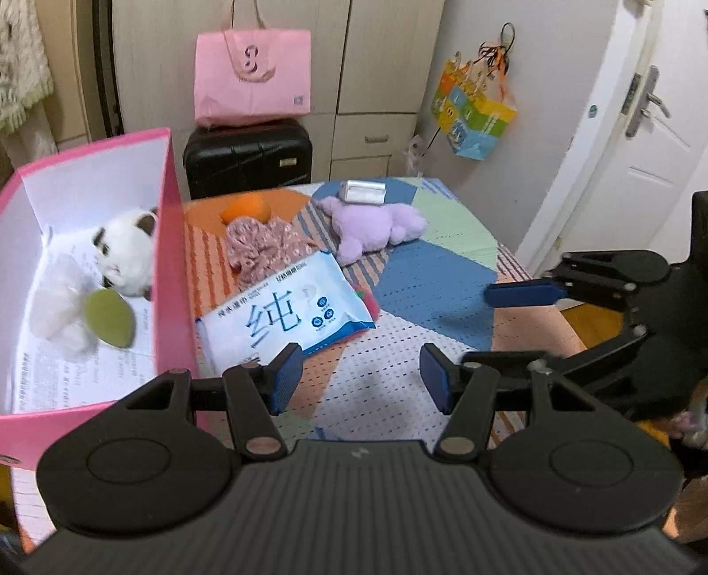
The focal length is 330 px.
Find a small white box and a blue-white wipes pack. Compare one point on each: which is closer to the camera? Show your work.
Small white box: pixel (365, 193), depth ≈ 34.1 cm
Blue-white wipes pack: pixel (283, 314), depth ≈ 23.0 cm
Comparison: 23.0 < 34.1
Closer to the camera: blue-white wipes pack
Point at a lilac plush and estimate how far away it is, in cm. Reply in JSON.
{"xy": [376, 230], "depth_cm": 33.2}
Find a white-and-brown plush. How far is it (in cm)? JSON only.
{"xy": [126, 252], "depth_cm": 22.2}
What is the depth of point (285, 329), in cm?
22.2
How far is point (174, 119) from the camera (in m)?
0.80
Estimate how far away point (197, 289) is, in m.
0.29
